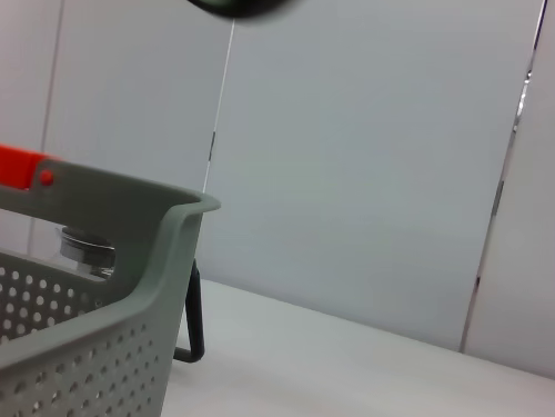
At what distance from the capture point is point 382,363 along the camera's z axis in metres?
0.743

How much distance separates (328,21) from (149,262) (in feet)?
2.245

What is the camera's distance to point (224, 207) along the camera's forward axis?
3.156 feet

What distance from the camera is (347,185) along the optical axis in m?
0.901

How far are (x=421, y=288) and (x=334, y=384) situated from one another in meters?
0.266

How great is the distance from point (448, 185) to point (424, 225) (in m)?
0.058

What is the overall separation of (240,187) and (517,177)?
1.180 ft

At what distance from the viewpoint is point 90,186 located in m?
0.381

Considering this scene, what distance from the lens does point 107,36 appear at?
1.001m

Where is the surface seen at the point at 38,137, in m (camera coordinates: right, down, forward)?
(-0.211, -0.063, 0.590)

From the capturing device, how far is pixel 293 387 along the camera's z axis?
622 mm

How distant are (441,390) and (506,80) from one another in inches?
14.88

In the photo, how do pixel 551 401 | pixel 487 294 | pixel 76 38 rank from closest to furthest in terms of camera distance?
pixel 551 401 → pixel 487 294 → pixel 76 38

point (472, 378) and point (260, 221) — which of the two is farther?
point (260, 221)

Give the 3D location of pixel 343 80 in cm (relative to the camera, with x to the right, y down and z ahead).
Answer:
(8.6, -16.8, 89.5)

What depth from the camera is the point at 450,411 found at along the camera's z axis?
2.115ft

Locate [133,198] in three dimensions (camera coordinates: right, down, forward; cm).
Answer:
(-7.9, -0.6, 37.0)

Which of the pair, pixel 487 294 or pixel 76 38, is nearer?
pixel 487 294

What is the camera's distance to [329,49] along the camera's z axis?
89.9cm

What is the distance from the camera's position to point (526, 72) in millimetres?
824

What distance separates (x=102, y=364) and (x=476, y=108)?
0.686m

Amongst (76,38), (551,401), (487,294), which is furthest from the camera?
(76,38)
